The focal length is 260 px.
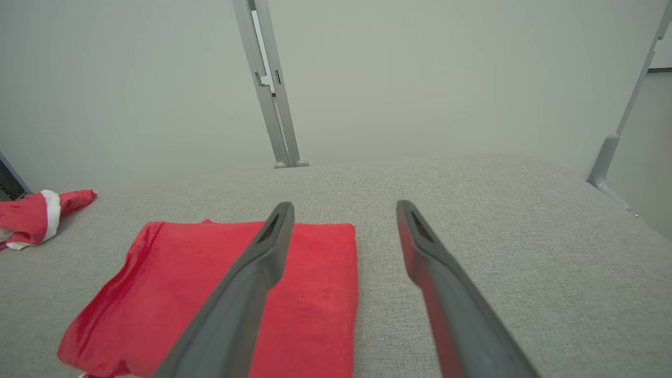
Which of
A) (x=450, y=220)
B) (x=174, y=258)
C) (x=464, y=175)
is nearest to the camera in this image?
(x=174, y=258)

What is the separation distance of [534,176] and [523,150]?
0.48 m

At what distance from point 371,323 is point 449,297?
16.3 cm

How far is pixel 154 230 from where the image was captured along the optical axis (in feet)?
0.84

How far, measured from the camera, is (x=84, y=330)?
18.1 centimetres

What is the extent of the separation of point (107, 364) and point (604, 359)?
34.6 cm

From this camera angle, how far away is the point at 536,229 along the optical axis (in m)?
0.28

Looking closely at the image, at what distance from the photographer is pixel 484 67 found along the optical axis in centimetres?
64.7

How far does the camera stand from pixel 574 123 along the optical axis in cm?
70.9

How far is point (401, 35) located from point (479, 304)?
2.272 ft

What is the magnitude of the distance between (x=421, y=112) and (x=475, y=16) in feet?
0.81

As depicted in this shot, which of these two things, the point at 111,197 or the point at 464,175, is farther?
the point at 111,197

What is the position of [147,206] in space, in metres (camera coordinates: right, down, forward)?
(-0.297, 0.029, 0.403)

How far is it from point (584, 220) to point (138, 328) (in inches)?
17.38

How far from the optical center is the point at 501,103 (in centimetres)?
69.1

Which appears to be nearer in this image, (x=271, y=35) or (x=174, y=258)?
(x=174, y=258)

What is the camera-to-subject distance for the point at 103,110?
2.460 feet

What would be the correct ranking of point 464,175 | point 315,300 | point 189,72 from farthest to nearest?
point 189,72
point 464,175
point 315,300

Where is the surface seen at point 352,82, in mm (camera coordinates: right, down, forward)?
(44, -278, 678)

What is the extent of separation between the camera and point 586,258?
0.783 feet

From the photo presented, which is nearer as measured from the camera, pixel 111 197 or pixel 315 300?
pixel 315 300

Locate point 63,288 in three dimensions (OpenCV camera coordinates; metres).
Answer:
(-0.306, 0.113, 0.275)

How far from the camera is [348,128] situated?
746mm
